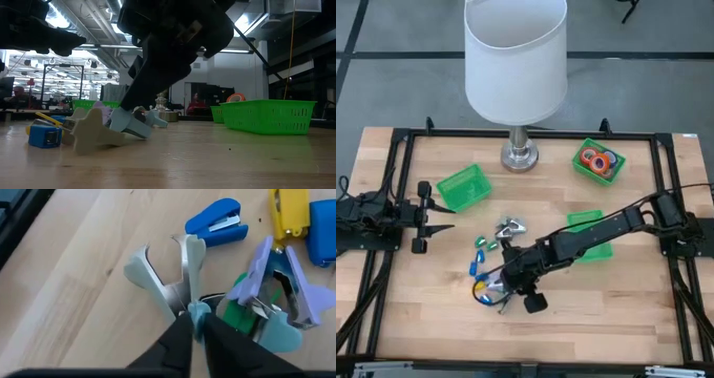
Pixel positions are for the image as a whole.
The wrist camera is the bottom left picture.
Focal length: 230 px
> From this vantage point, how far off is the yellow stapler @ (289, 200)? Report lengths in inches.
5.3 inches
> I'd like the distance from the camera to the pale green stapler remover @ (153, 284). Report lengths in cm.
12.9 centimeters
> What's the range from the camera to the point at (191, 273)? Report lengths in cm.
12.4 centimeters
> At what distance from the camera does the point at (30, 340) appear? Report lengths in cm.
16.2 centimeters
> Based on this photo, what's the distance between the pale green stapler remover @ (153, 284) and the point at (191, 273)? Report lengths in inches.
0.9 inches
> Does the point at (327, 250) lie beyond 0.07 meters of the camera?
yep
